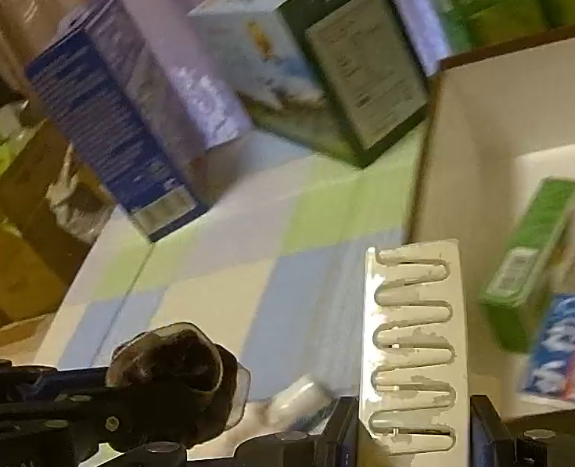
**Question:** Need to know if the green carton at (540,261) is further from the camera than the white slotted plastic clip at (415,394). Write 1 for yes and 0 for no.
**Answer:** 1

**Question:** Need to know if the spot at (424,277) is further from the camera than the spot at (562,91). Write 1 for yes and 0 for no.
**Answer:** 0

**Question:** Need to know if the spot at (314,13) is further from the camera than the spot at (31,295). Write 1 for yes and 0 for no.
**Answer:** 0

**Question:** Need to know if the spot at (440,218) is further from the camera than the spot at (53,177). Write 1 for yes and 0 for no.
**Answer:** 0

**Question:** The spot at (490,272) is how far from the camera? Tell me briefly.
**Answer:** Around 42.9 cm.

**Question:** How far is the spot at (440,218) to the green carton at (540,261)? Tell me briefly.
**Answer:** Close to 7.3 cm.

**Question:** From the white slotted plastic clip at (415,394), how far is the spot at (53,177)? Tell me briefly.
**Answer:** Somewhere around 149.2 cm.

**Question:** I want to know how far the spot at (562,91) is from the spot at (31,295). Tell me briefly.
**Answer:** Straight line: 135.8 cm.

